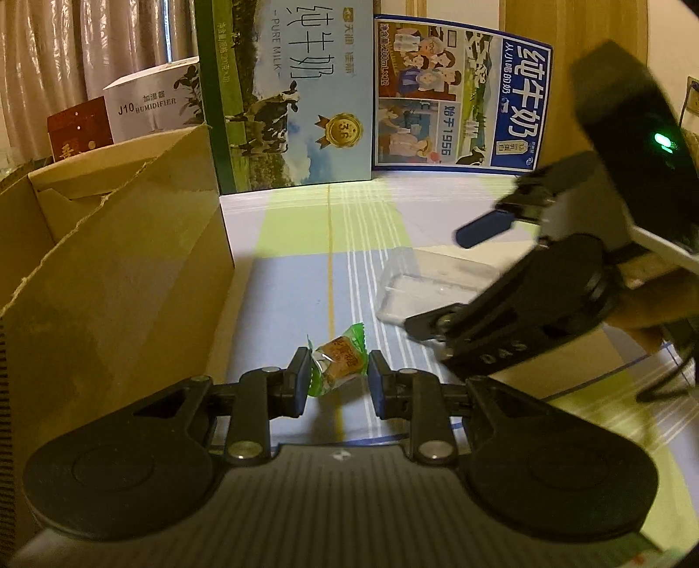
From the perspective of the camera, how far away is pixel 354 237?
31.5 centimetres

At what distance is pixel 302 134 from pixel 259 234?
14.3 cm

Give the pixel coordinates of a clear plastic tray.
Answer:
(430,283)

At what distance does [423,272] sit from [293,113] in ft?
0.795

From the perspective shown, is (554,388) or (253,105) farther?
(253,105)

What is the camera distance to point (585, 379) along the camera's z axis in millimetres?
175

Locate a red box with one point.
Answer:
(77,131)

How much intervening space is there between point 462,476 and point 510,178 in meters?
0.500

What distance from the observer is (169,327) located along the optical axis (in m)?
0.150

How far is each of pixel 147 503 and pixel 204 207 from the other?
19.6 centimetres

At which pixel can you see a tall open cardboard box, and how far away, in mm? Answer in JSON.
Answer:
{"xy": [130, 263], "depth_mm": 116}

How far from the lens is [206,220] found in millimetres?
207

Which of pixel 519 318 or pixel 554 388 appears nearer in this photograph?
pixel 519 318

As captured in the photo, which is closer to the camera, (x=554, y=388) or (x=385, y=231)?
(x=554, y=388)

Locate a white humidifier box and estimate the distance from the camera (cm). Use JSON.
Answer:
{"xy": [153, 101], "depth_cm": 30.0}

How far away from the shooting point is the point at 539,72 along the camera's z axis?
1.140 ft

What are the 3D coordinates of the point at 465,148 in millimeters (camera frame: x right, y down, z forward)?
(184, -188, 433)

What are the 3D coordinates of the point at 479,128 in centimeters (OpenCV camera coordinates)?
(20.3, -21.7, 41.2)

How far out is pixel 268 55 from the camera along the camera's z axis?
11.72 inches

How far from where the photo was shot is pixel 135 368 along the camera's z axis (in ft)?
0.375

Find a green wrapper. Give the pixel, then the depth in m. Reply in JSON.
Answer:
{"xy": [339, 362], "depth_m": 0.144}

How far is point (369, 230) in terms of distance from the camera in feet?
1.063
